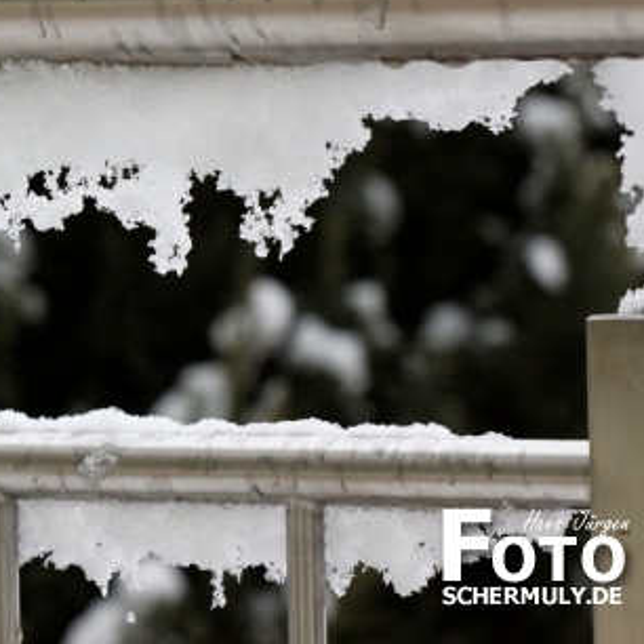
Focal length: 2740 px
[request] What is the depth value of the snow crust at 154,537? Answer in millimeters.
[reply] 1137 millimeters
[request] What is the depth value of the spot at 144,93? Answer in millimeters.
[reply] 1011 millimeters
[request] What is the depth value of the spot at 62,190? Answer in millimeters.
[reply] 1035 millimeters
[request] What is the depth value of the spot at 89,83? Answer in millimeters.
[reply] 1014 millimeters
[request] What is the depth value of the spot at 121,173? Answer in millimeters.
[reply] 1021 millimeters
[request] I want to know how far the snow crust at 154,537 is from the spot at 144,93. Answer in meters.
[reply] 0.22 meters
